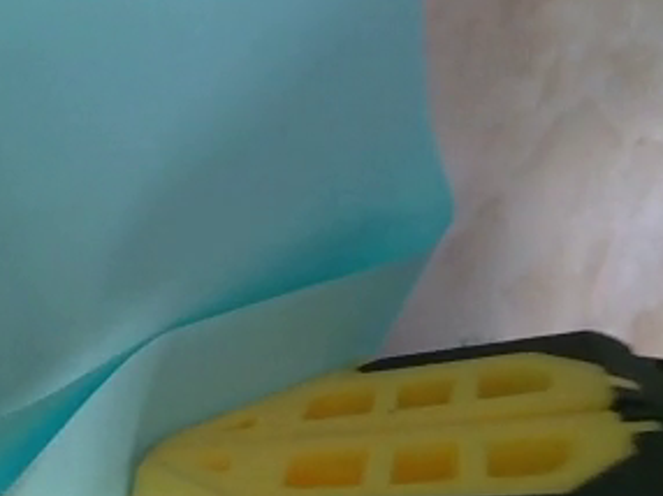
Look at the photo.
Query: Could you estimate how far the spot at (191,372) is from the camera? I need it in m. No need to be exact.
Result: 0.13 metres
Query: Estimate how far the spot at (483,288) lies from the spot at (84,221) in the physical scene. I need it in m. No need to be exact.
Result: 0.10 metres
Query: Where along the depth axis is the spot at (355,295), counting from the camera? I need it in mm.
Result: 150 millimetres
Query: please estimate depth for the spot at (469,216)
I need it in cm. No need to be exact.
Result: 17 centimetres
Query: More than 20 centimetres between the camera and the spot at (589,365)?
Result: No
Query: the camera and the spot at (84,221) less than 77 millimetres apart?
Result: No
